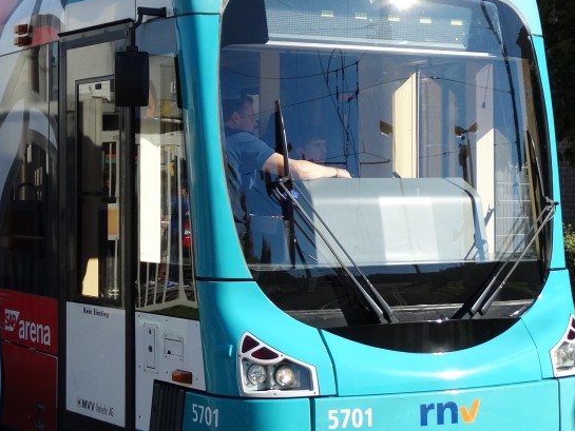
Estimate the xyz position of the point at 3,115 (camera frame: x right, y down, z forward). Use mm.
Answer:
(-1789, -630, 8289)

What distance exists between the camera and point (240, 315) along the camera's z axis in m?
6.19

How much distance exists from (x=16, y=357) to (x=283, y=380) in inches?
99.7

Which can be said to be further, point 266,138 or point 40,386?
point 40,386

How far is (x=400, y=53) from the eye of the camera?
685 centimetres

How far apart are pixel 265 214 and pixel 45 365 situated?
2038 millimetres

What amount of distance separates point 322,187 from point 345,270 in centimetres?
42

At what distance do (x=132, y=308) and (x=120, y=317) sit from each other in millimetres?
125

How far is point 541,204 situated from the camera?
7.16 metres

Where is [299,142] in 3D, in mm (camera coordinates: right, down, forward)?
(55, -351, 6439)

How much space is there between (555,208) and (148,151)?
2205 mm

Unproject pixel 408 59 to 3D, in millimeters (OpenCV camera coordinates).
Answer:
(622, -803, 6881)

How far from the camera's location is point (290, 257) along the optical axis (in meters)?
6.36

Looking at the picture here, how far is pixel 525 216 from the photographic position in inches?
279

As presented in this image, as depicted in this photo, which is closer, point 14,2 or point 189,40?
point 189,40

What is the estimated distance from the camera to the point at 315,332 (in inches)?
248

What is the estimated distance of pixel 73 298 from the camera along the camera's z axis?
7338 mm

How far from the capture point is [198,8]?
6.38 m

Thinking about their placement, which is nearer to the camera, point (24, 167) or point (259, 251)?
point (259, 251)

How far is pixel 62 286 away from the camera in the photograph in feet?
24.4

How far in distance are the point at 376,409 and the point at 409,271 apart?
2.33 ft
